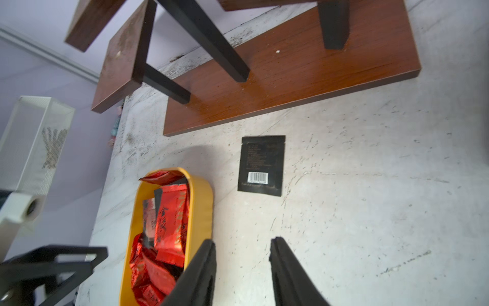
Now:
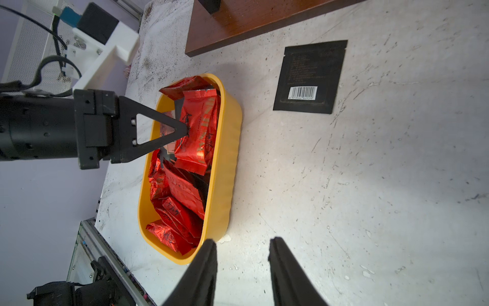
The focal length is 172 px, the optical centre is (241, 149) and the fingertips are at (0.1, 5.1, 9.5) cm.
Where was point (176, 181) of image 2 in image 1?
[154, 269]
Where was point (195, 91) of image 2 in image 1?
[170, 186]
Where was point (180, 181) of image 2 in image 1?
[158, 270]
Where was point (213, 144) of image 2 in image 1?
[187, 230]
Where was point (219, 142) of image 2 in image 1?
[192, 226]
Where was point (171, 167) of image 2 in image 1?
[151, 256]
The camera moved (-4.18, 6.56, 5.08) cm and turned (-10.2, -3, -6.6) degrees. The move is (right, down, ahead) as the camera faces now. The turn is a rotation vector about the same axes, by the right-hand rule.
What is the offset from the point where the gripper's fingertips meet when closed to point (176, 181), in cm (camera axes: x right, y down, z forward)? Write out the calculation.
Same point in image 1: (154, 269)
Lens distortion: small, but non-square pixels can throw off triangulation
Depth ≈ 24.0 cm
Right of the camera ≈ -9.2 cm
Down from the camera ≈ 4.1 cm
Offset = (right, down, depth) − fingertips = (-9.2, 4.1, 24.0) − (0.1, 5.1, 9.5) = (-9.3, -1.0, 14.5) cm
Would the fingertips close on that exact spot? no
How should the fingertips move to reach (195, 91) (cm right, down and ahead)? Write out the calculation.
Same point in image 1: (170, 186)
Lens distortion: small, but non-square pixels can throw off triangulation
Depth ≈ 23.3 cm
Right of the camera ≈ -6.2 cm
Down from the camera ≈ -7.3 cm
Offset = (right, down, depth) − fingertips = (-6.2, -7.3, 23.3) − (0.1, 5.1, 9.5) = (-6.3, -12.4, 13.8) cm
Would the fingertips close on that exact spot? no
